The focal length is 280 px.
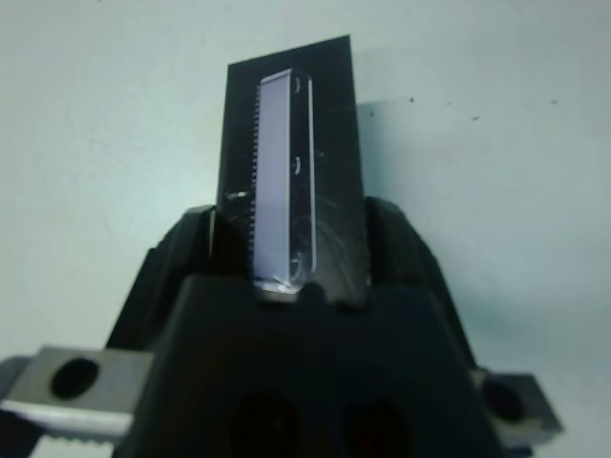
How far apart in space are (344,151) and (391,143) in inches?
2.60

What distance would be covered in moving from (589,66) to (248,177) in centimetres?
18.1

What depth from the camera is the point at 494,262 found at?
0.440 feet

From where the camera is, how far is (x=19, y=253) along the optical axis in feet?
0.630

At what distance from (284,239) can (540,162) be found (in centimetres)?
13.4

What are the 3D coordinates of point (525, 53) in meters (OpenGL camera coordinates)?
(0.121, 0.092, -0.141)

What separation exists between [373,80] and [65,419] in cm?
18.0

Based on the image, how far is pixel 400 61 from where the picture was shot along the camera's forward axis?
0.155m

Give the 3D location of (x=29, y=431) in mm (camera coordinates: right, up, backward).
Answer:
(-46, -35, -46)

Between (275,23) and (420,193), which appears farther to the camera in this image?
(275,23)

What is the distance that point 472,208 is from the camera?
139mm

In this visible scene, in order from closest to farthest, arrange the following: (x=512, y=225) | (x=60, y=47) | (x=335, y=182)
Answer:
1. (x=335, y=182)
2. (x=512, y=225)
3. (x=60, y=47)

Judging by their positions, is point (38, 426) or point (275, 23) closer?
point (38, 426)

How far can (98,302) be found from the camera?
0.577 feet

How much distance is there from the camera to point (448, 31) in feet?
0.495

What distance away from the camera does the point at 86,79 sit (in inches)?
7.75

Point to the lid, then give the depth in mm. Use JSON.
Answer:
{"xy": [291, 181], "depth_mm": 100}

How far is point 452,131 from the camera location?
0.145 m
